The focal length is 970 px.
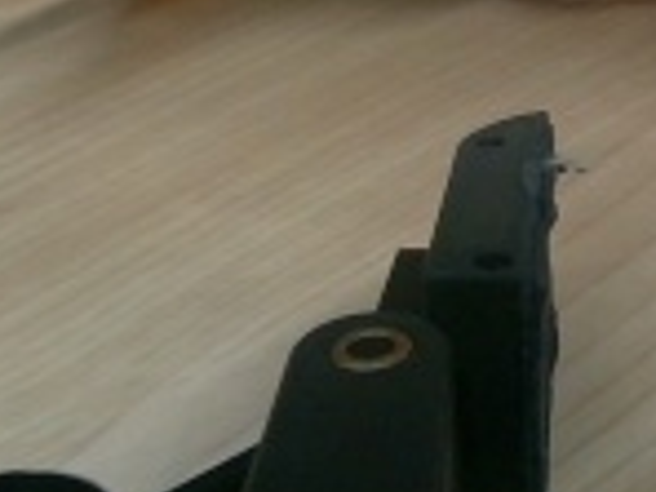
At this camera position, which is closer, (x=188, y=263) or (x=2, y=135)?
(x=188, y=263)

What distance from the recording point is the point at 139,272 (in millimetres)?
166

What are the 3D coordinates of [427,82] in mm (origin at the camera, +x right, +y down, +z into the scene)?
(18, -30, 174)

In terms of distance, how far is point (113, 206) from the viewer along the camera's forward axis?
173 millimetres

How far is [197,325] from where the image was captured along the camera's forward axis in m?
0.159

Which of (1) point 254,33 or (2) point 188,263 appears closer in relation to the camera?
(2) point 188,263

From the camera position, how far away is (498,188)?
0.088 meters

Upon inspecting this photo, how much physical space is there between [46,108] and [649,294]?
0.112 meters

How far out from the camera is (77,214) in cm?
17.4

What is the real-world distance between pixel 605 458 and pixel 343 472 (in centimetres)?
8.4

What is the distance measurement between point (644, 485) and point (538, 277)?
0.067 m

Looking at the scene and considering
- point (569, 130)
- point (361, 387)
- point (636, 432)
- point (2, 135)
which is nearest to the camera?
point (361, 387)

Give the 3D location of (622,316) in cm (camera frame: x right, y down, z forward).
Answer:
(4.6, 1.1, 14.5)

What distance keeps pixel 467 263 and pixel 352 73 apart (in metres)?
0.106

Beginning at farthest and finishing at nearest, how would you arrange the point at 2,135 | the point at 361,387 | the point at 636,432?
the point at 2,135 > the point at 636,432 > the point at 361,387

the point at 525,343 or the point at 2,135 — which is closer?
the point at 525,343

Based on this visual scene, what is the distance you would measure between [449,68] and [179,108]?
0.049 m

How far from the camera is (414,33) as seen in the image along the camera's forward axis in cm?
18.0

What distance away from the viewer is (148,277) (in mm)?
165

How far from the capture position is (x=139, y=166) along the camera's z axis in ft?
0.580

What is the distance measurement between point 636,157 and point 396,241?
4.3 cm

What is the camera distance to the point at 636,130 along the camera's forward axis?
0.161m

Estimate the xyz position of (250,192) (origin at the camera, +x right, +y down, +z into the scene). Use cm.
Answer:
(-1.2, -0.9, 17.0)
